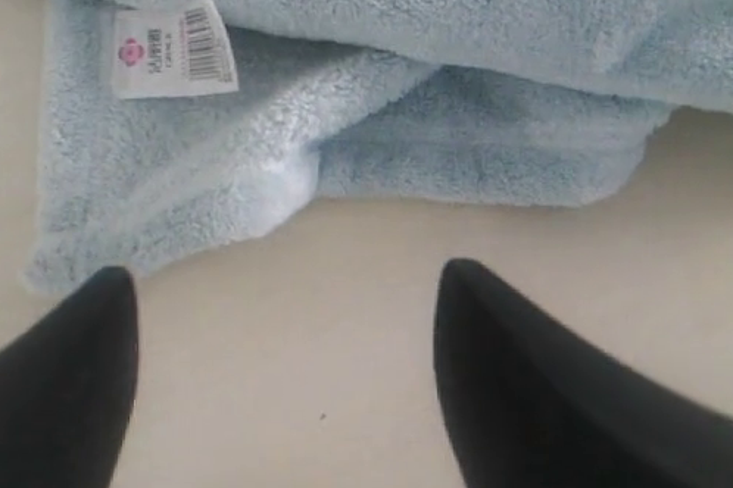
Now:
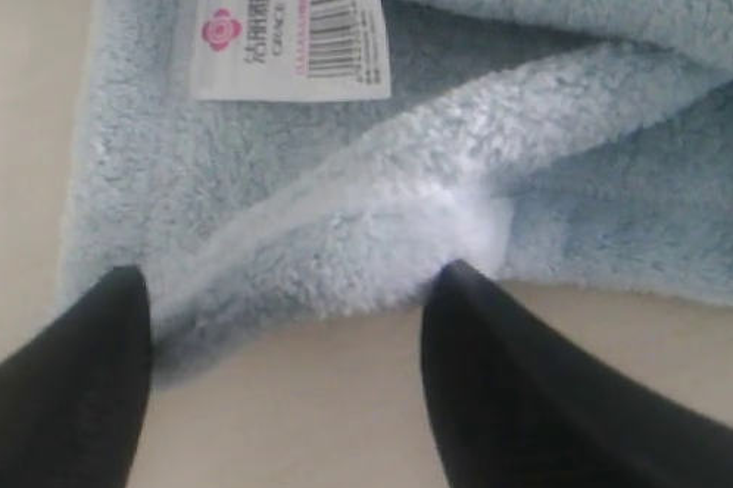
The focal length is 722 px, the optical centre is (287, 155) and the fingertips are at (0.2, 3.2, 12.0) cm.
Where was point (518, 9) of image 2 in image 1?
[308, 32]
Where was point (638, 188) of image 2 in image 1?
[398, 134]
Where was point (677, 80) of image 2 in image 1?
[405, 74]
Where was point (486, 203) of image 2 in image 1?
[302, 163]
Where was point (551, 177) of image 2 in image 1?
[342, 135]
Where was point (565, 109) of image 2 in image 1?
[341, 104]
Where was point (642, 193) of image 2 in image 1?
[401, 137]
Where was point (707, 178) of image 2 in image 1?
[439, 126]
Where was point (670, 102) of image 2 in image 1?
[402, 87]
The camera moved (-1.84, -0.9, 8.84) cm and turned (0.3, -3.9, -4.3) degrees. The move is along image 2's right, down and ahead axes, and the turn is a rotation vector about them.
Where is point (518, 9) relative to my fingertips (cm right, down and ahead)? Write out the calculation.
In image 1: (308, 32)
Lens distortion: small
With the camera's turn undone = (308, 32) rotated by (-0.3, 3.9, 4.3) degrees = (366, 39)
Disparity in x = 366 - 518 = -152 px
Pixels from centre = 366 - 287 = 79 px
Depth = (focal length · move right - pixels from centre · move ahead) / disparity = (722 · (-1.84) - 79 · 8.84) / (-152) = (-1328.48 - 698.36) / (-152) = -2026.84 / (-152) = 13.3 cm
Right of the camera = (x - centre x) · depth / focal length = (518 - 287) · 13.3 / 722 = 4.3 cm
Down from the camera = (y - centre y) · depth / focal length = (9 - 155) · 13.3 / 722 = -2.7 cm
From the fingertips = (right, down, depth) - fingertips = (4.3, -2.7, 13.3) - (0.2, 3.2, 12.0) = (4.1, -5.9, 1.3) cm
Is that point where the fingertips would close? no
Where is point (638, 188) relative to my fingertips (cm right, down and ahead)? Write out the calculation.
In image 1: (398, 134)
Lens distortion: small
With the camera's turn undone = (398, 134) rotated by (-0.3, 3.9, 4.3) degrees = (450, 148)
Disparity in x = 450 - 638 = -188 px
Pixels from centre = 450 - 287 = 163 px
Depth = (focal length · move right - pixels from centre · move ahead) / disparity = (722 · (-1.84) - 163 · 8.84) / (-188) = (-1328.48 - 1440.92) / (-188) = -2769.4 / (-188) = 14.7 cm
Right of the camera = (x - centre x) · depth / focal length = (638 - 287) · 14.7 / 722 = 7.1 cm
Down from the camera = (y - centre y) · depth / focal length = (188 - 155) · 14.7 / 722 = 0.7 cm
From the fingertips = (right, down, depth) - fingertips = (7.1, 0.7, 14.7) - (0.2, 3.2, 12.0) = (6.9, -2.5, 2.7) cm
Is that point where the fingertips would close? no
